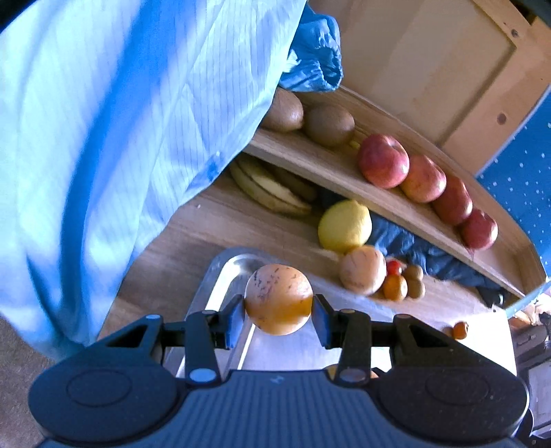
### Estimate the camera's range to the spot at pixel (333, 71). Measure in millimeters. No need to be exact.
228 mm

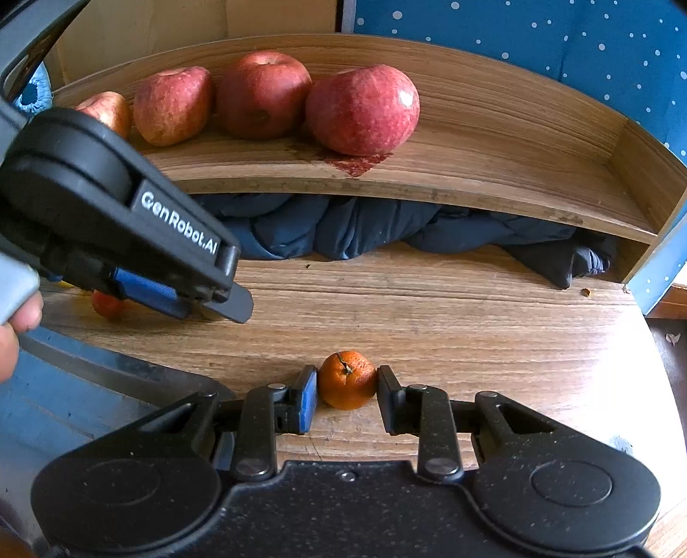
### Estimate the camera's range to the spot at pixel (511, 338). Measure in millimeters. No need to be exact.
186 mm

